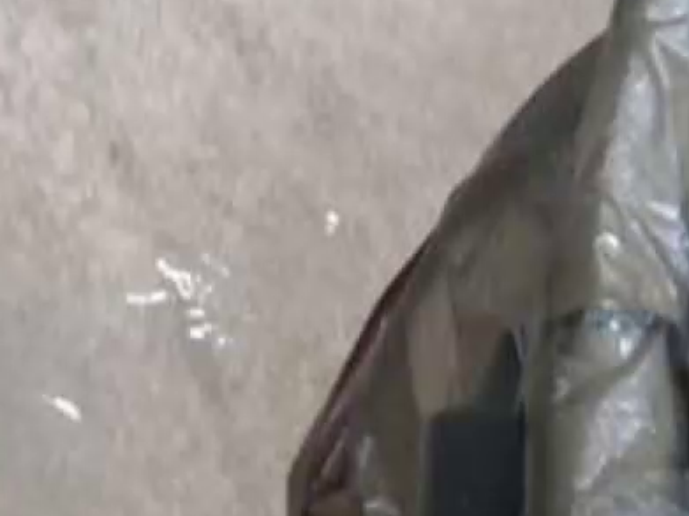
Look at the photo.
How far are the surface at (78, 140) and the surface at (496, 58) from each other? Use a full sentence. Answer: Going straight from the surface at (78, 140) to the surface at (496, 58) covers 24.3 cm.
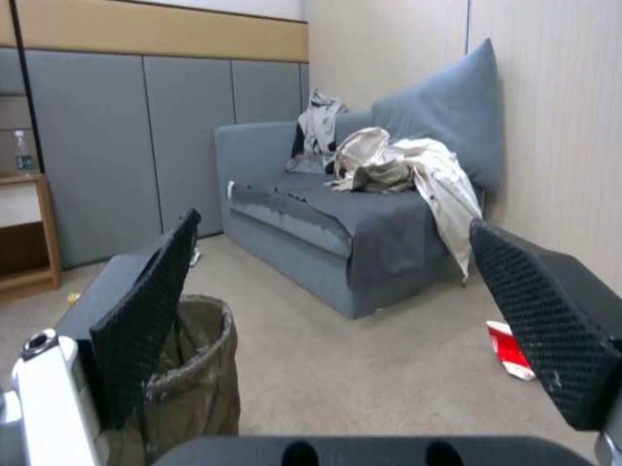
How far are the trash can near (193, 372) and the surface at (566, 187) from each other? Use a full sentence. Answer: Going straight from the trash can near (193, 372) to the surface at (566, 187) covers 128.5 cm.
